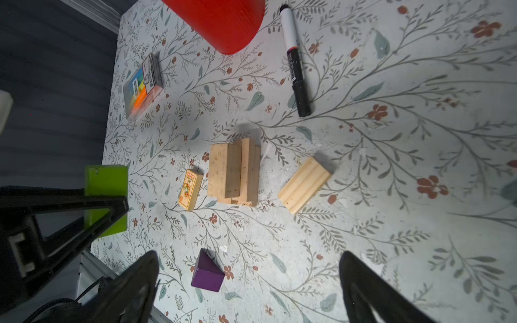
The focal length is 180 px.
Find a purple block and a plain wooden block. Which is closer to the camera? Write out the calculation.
Purple block: pixel (209, 276), depth ≈ 25.7 cm
Plain wooden block: pixel (311, 176), depth ≈ 19.6 cm
Depths: 19.6 < 25.7
Closer to the camera: plain wooden block
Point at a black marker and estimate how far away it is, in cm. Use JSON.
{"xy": [286, 14], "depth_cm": 23.3}
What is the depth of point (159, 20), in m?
0.452
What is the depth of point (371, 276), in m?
0.074
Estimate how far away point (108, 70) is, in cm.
63.9
